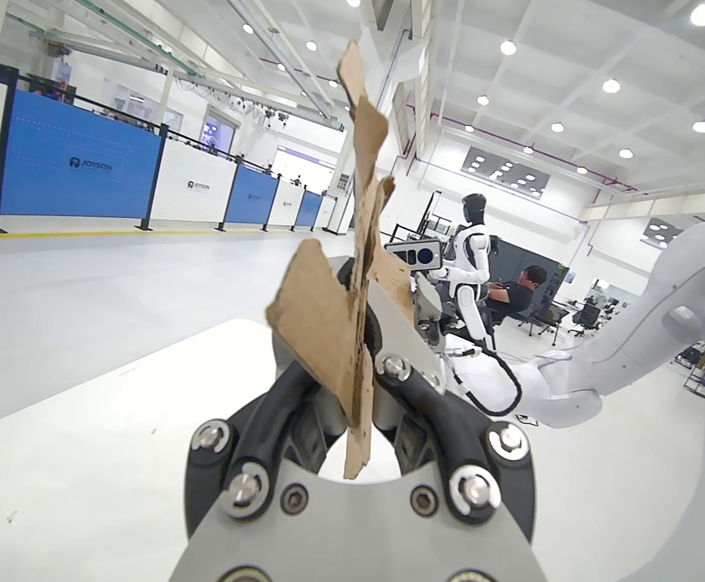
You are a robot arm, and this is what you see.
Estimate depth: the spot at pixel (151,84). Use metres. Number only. 5.08
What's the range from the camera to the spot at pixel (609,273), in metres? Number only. 6.20
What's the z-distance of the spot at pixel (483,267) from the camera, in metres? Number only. 2.30
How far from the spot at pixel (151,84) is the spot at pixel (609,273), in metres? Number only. 9.60
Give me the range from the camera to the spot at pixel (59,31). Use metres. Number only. 4.01
